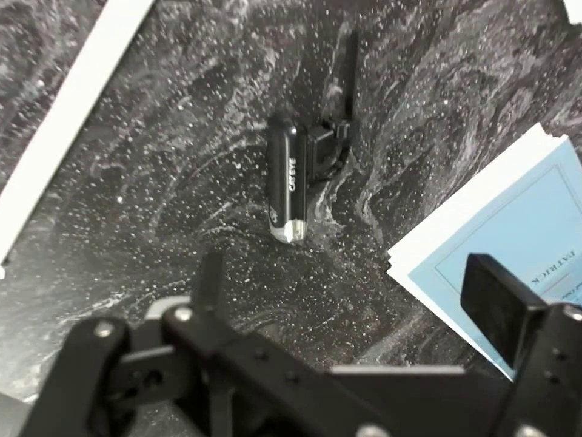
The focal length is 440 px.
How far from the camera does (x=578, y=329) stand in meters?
0.114

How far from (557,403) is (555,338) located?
2.6cm

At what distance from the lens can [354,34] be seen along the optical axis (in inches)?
11.15

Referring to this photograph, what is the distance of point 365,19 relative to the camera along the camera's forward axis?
0.280m

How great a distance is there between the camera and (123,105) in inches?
10.37

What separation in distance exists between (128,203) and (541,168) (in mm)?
296

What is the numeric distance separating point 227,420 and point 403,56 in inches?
10.45

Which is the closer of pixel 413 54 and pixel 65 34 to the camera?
pixel 65 34

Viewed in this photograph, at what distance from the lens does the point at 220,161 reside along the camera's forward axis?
0.976 ft

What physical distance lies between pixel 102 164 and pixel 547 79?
0.318 meters

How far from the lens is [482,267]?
0.497ft

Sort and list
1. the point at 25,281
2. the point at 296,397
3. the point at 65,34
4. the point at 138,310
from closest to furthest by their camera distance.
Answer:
the point at 296,397
the point at 65,34
the point at 25,281
the point at 138,310

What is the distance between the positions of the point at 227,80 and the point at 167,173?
0.072 metres

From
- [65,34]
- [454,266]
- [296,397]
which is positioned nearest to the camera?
[296,397]

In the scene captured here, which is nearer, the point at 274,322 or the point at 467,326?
the point at 274,322

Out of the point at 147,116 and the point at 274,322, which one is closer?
the point at 147,116

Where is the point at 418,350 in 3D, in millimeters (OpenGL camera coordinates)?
(122, -128, -440)

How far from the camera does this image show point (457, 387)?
94 millimetres

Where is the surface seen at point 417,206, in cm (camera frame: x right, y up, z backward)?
(9.9, 0.9, -36.0)

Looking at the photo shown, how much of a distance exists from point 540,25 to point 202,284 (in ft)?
1.010

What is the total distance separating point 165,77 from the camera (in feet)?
0.862

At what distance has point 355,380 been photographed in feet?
0.311

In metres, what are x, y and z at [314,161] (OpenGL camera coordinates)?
(0.016, 0.040, -0.313)
